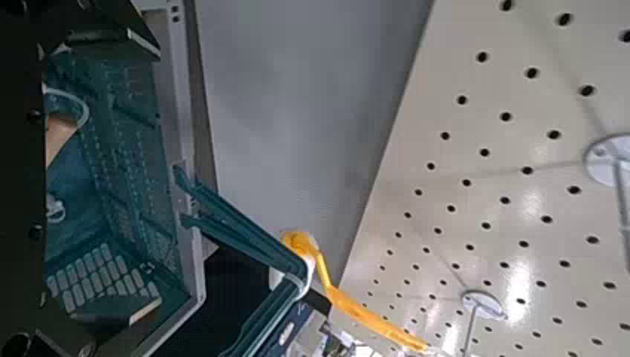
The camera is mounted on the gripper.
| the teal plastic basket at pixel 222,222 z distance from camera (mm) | 256 |
